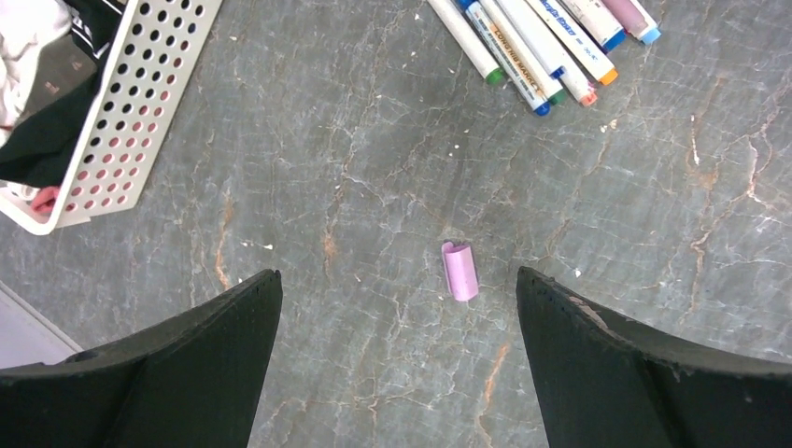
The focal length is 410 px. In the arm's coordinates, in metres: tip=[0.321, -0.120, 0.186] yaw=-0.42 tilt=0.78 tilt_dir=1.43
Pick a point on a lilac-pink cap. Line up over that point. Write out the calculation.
Lilac-pink cap: at (458, 254)
Going straight down, the gripper lands at: (456, 219)
Offset right in the picture ≈ 0.003 m
Offset up in the picture ≈ -0.024 m
Picture right, in the arm's axes = (cos(yaw), sin(yaw)) = (cos(-0.42), sin(-0.42)) = (0.913, -0.408)
Picture up, in the arm's axes = (-sin(yaw), cos(yaw)) = (0.408, 0.913)
Move = offset right × picture right + offset up × picture up = 0.003 × (0.913, -0.408) + (-0.024) × (0.408, 0.913) = (-0.007, -0.023) m
Goal = tip + move = (0.321, -0.120) + (-0.007, -0.023) = (0.314, -0.143) m
Length of the move = √((-0.007)² + (-0.023)²) = 0.024 m
Lined up before moving (within 0.02 m)? 0.024 ≥ 0.02, so no
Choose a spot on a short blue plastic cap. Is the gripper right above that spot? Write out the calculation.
Short blue plastic cap: at (653, 35)
Going straight down, the gripper lands at: (456, 219)
Offset right in the picture ≈ 0.127 m
Offset up in the picture ≈ 0.126 m
Picture right, in the arm's axes = (cos(yaw), sin(yaw)) = (cos(-0.42), sin(-0.42)) = (0.913, -0.408)
Picture up, in the arm's axes = (-sin(yaw), cos(yaw)) = (0.408, 0.913)
Move = offset right × picture right + offset up × picture up = 0.127 × (0.913, -0.408) + 0.126 × (0.408, 0.913) = (0.167, 0.063) m
Goal = tip + move = (0.321, -0.120) + (0.167, 0.063) = (0.488, -0.057) m
Length of the move = √(0.167² + 0.063²) = 0.178 m
Lined up (within 0.02 m)? 0.178 ≥ 0.02, so no
